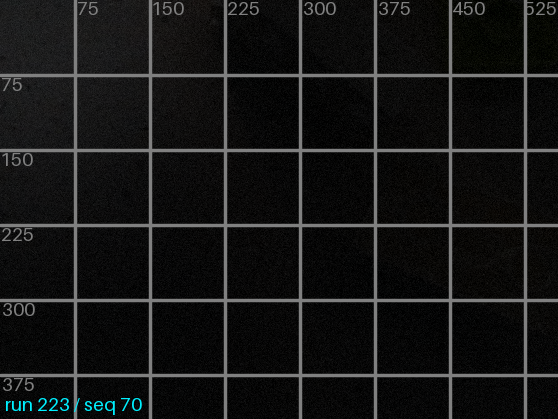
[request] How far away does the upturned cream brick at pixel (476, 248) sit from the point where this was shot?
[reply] The upturned cream brick at pixel (476, 248) is at a depth of 204 millimeters.
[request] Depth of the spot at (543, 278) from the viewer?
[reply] From the lens, the spot at (543, 278) is about 205 millimeters away.
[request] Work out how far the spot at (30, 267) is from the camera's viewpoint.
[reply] The spot at (30, 267) has a depth from the camera of 204 millimeters.
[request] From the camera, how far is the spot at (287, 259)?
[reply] The spot at (287, 259) lies at roughly 217 millimeters from the camera.
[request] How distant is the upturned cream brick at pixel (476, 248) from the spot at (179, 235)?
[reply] The spot at (179, 235) and the upturned cream brick at pixel (476, 248) sit about 85 millimeters from each other.
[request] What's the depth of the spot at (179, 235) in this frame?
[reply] The image puts the spot at (179, 235) at a depth of 213 millimeters.
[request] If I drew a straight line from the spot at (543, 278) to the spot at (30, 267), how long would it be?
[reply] The estimated distance from the spot at (30, 267) to the spot at (543, 278) is 147 millimeters.
